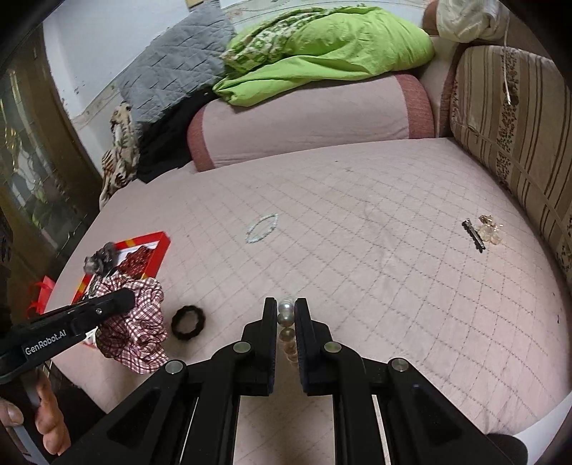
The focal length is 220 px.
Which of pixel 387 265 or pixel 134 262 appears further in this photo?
pixel 134 262

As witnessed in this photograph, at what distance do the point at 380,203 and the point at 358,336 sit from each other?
0.230 meters

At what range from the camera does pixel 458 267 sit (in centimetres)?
22.1

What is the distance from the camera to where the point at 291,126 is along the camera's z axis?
1.837 ft

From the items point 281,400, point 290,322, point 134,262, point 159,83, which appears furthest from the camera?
point 159,83

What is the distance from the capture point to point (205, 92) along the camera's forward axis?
0.623 meters

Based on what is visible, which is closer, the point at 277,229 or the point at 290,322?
the point at 290,322

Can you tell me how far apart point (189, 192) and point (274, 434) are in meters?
0.592

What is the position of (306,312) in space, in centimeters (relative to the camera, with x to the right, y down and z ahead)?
(1.2, 3.2, 10.4)

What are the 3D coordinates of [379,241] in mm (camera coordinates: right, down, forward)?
(140, -8, 295)

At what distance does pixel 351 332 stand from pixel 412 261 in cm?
12.7

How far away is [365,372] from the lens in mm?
62

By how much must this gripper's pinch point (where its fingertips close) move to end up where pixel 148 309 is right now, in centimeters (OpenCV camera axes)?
(-10.5, 1.2, 1.4)

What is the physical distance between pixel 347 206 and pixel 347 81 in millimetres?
423

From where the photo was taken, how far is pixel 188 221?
1.521 feet

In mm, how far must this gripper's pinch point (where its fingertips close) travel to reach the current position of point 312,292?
149

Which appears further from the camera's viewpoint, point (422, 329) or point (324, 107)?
point (324, 107)

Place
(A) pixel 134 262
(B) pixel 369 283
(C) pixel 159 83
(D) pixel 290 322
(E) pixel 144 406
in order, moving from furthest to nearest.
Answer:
(C) pixel 159 83
(A) pixel 134 262
(B) pixel 369 283
(D) pixel 290 322
(E) pixel 144 406

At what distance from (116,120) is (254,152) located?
752 millimetres

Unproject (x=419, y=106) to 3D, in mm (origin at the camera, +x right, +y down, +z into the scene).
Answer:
(399, -409, 447)

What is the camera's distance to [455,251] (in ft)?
0.783

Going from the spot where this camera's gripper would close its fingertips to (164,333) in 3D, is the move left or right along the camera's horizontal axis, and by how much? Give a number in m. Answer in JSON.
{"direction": "left", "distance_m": 0.101}

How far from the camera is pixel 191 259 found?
1.223ft

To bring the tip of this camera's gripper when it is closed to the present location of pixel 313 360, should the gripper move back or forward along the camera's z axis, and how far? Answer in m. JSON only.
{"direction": "back", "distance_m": 0.055}

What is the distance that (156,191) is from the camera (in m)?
0.642

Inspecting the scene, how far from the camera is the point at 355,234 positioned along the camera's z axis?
317 millimetres

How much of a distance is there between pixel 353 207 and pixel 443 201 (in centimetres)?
17.2
